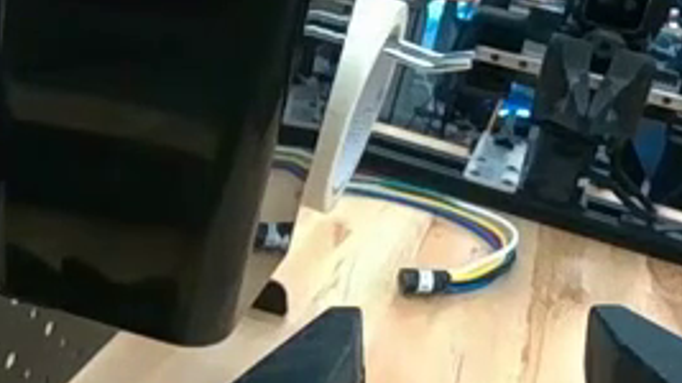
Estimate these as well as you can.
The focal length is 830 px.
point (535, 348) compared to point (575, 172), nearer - Point (535, 348)
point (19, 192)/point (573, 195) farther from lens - Point (573, 195)
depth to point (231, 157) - 193 mm
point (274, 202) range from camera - 218 mm
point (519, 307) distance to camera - 548 mm
